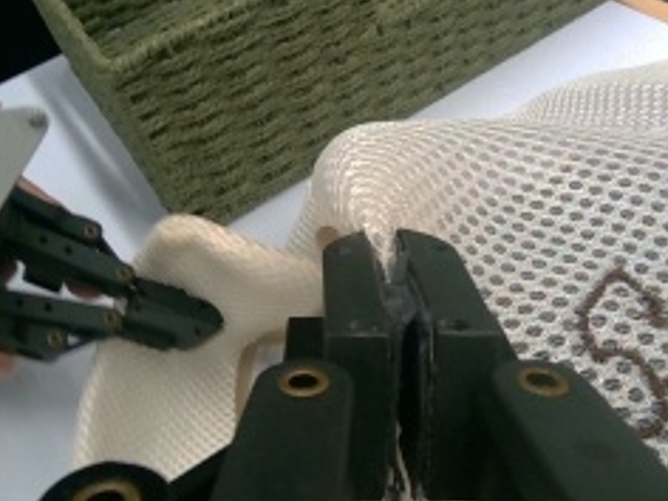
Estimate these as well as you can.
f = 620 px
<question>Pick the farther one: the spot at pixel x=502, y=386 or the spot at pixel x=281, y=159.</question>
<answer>spot at pixel x=281, y=159</answer>
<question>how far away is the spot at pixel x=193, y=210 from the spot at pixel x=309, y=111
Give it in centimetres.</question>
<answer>8.4</answer>
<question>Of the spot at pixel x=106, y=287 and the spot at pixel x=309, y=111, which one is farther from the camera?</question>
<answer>spot at pixel x=309, y=111</answer>
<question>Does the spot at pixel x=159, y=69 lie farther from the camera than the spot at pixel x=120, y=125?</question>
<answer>No.</answer>
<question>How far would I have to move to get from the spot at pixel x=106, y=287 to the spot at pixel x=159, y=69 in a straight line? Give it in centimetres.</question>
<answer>10.3</answer>
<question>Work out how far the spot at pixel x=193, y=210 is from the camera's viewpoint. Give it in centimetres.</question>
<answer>33.9</answer>
